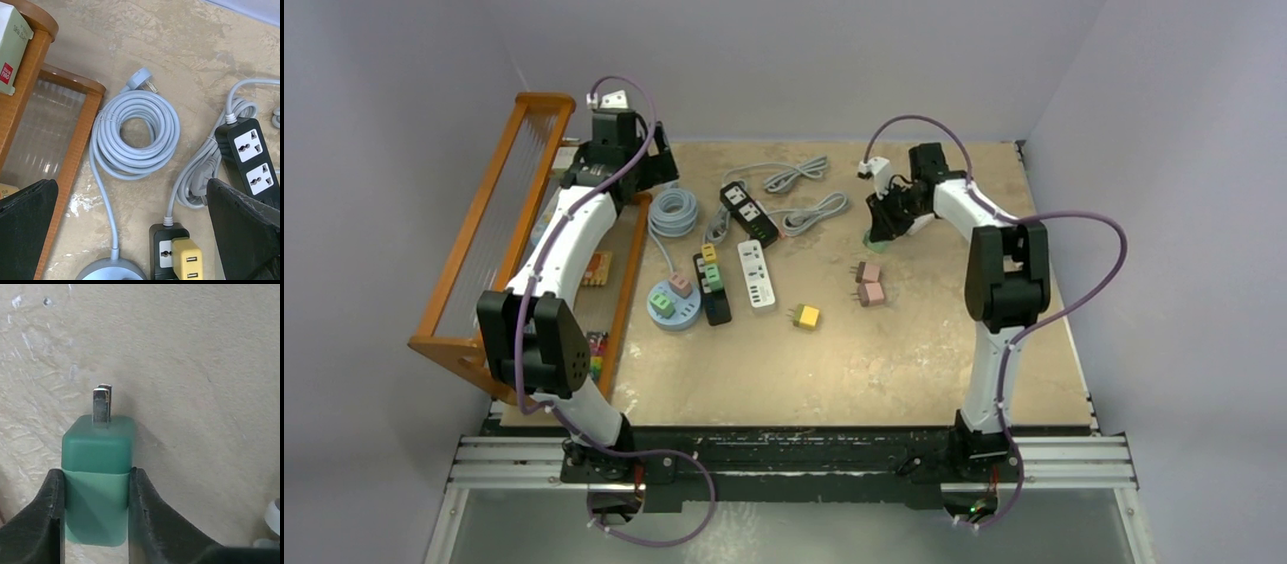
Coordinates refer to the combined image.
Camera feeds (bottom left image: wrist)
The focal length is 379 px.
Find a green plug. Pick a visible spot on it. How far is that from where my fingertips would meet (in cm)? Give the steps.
Where the fingertips would meet: at (99, 476), depth: about 15.0 cm
Green plug: at (97, 453), depth: about 13.2 cm
Forward = object depth - fingertip depth = 13.2 - 15.0 = -1.8 cm
Right of the fingertips: about 0.0 cm
Down from the fingertips: about -1.0 cm
Total distance = sqrt(forward^2 + right^2 + down^2) = sqrt((-1.8)^2 + 0.0^2 + (-1.0)^2) = 2.1 cm
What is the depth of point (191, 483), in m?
0.18
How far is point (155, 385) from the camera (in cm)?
17.2
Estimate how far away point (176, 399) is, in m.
0.17
